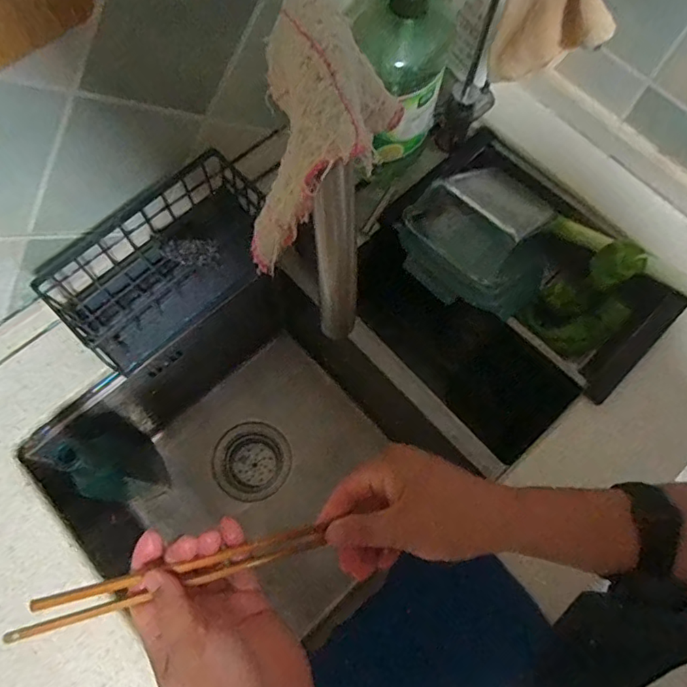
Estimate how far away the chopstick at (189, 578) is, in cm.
38.3
